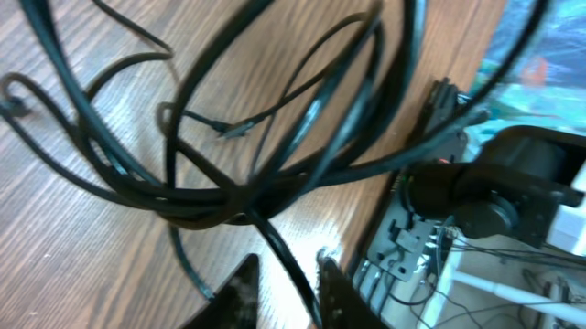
- the surface at (157,165) depth from viewpoint: 0.258 meters.
- the surface at (312,142) depth: 0.316 meters.
- depth of the surface at (345,232): 0.331 meters.
- the surface at (166,56) ↔ the surface at (345,232) distance: 0.252 meters.
- camera depth of the surface at (166,56): 0.263 meters.
- depth reading for the surface at (450,303): 1.519 meters.
- depth to the surface at (148,58): 0.257 meters.
